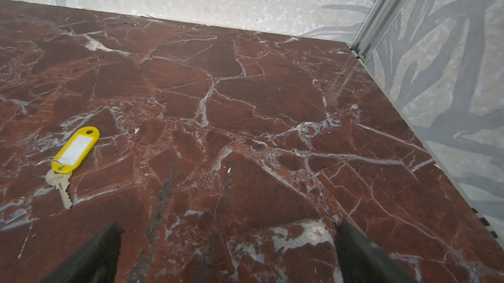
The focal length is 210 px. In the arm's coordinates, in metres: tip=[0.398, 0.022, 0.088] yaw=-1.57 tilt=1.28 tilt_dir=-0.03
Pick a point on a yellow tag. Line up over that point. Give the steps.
Yellow tag: pixel (77, 150)
Where the gripper would land: (209, 275)
Offset right in the picture ~ -0.125 m
Offset up in the picture ~ 0.084 m
Picture right, in the arm's axes = (cos(yaw), sin(yaw)) = (cos(-1.57), sin(-1.57)) = (0.001, -1.000)
Picture up, in the arm's axes = (-sin(yaw), cos(yaw)) = (1.000, 0.001)
Move = offset right * picture right + offset up * picture up = -0.125 * (0.001, -1.000) + 0.084 * (1.000, 0.001) = (0.084, 0.125) m
New position = tip + move = (0.398, 0.022) + (0.084, 0.125) = (0.482, 0.147) m
Distance to move = sqrt(0.084**2 + 0.125**2) = 0.151 m
Lined up before the move (within 0.02 m)? 0.151 >= 0.02, so no
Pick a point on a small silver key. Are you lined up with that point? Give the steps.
Small silver key: pixel (59, 186)
Where the gripper would land: (209, 275)
Offset right in the picture ~ -0.125 m
Offset up in the picture ~ 0.053 m
Picture right, in the arm's axes = (cos(yaw), sin(yaw)) = (cos(-1.57), sin(-1.57)) = (0.001, -1.000)
Picture up, in the arm's axes = (-sin(yaw), cos(yaw)) = (1.000, 0.001)
Move = offset right * picture right + offset up * picture up = -0.125 * (0.001, -1.000) + 0.053 * (1.000, 0.001) = (0.053, 0.125) m
New position = tip + move = (0.398, 0.022) + (0.053, 0.125) = (0.451, 0.147) m
Distance to move = sqrt(0.053**2 + 0.125**2) = 0.136 m
Lined up (within 0.02 m)? 0.136 >= 0.02, so no
